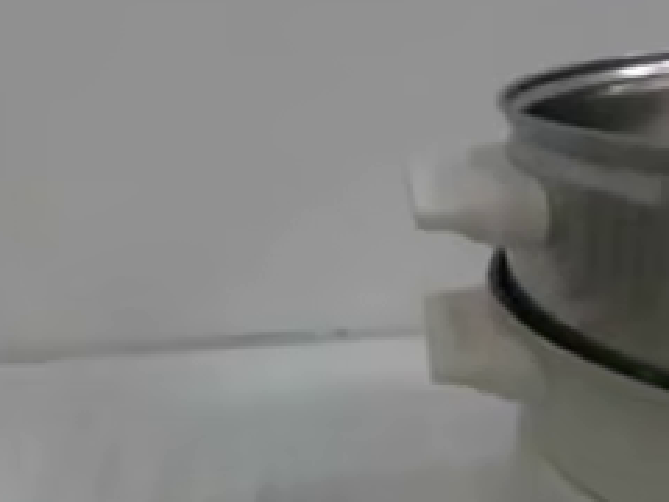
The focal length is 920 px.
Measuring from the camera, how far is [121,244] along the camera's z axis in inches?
27.67

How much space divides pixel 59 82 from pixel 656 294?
50.2 cm

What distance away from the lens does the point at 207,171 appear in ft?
2.268

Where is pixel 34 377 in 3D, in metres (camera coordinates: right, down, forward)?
(-0.234, 0.098, 0.690)

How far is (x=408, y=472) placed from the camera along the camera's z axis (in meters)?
0.528

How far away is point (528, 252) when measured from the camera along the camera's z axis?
34.5 cm

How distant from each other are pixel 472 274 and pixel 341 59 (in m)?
0.189

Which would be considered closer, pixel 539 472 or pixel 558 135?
pixel 558 135

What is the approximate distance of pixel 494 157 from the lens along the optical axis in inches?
14.46

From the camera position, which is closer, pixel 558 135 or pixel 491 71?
pixel 558 135

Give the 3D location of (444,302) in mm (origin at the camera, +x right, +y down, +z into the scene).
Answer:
(46, 23, 403)

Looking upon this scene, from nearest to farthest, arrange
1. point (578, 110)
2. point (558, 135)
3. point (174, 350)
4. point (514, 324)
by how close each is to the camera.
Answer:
point (558, 135), point (514, 324), point (578, 110), point (174, 350)

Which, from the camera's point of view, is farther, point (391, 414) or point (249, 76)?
point (249, 76)

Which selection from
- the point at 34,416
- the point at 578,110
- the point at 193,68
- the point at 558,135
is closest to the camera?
the point at 558,135

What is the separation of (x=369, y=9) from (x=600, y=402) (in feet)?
1.391

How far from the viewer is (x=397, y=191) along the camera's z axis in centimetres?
70.3

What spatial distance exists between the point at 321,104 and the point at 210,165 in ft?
0.304

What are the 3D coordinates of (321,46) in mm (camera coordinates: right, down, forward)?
(-11, -143, 673)

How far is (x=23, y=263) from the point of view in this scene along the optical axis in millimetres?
703

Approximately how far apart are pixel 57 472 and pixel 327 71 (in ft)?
1.107

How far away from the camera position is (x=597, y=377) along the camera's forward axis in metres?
0.301

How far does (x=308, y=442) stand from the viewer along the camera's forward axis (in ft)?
1.870

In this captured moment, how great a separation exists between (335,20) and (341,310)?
21.5 cm
